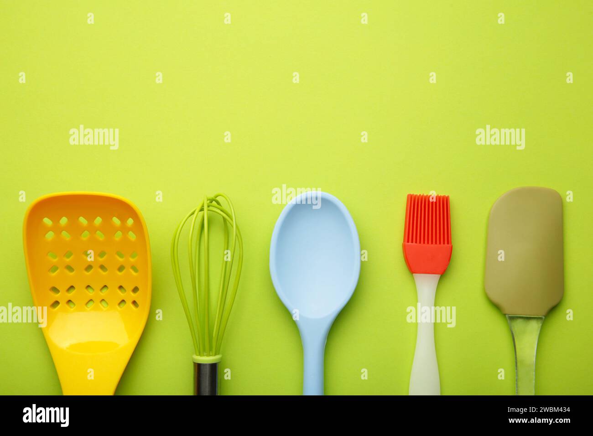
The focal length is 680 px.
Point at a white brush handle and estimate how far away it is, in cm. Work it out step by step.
Location: (426, 341)
Edge pixels: (424, 394), (427, 274)
Size in the image = √((427 - 424)² + (394 - 274)²) = 120 px
Real size ≈ 8.7 cm
Depth = focal length × real size / size in the image = 680 × 8.7 / 120 = 49.3 cm
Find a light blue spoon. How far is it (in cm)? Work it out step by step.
Location: (314, 271)
Edge pixels: (312, 394), (318, 191)
Size in the image = √((318 - 312)² + (394 - 191)²) = 203 px
Real size ≈ 15.0 cm
Depth = focal length × real size / size in the image = 680 × 15.0 / 203 = 50.2 cm
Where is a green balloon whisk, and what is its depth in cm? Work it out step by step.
Location: (201, 286)
Edge pixels: (205, 394), (211, 197)
Size in the image = √((211 - 205)² + (394 - 197)²) = 197 px
Real size ≈ 14.1 cm
Depth = focal length × real size / size in the image = 680 × 14.1 / 197 = 48.7 cm
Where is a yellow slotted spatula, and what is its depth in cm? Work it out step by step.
Location: (89, 284)
Edge pixels: (80, 192), (100, 393)
Size in the image = √((100 - 80)² + (393 - 192)²) = 202 px
Real size ≈ 14.6 cm
Depth = focal length × real size / size in the image = 680 × 14.6 / 202 = 49.1 cm
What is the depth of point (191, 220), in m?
0.506
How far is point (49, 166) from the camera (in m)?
0.508
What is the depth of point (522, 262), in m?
0.500
